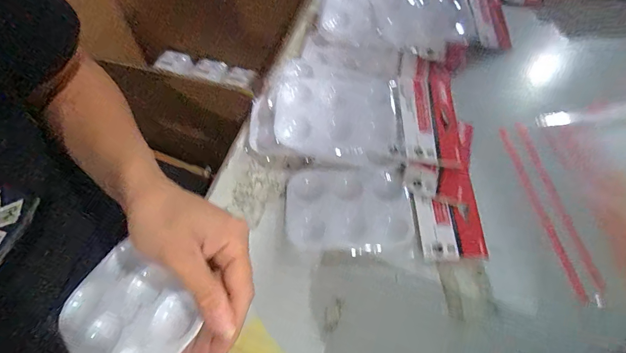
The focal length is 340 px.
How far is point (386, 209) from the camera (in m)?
0.334
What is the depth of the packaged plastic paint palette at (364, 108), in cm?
37.9
